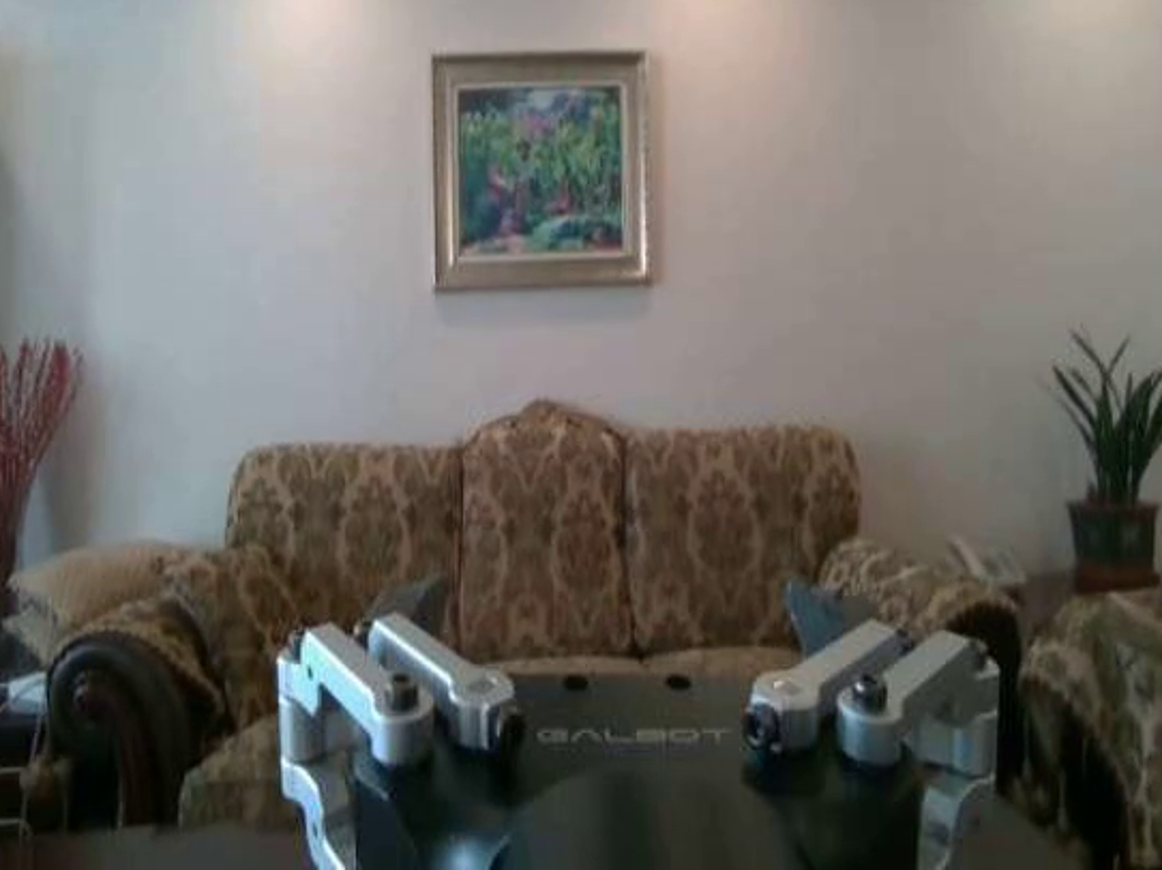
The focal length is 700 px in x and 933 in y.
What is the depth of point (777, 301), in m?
2.656
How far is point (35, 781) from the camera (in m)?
1.632
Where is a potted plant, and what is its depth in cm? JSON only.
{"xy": [1126, 463], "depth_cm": 239.5}
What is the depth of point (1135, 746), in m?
1.347
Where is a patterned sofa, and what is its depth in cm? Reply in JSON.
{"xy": [526, 573], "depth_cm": 224.0}
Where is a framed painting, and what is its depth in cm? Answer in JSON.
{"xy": [539, 168], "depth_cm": 265.8}
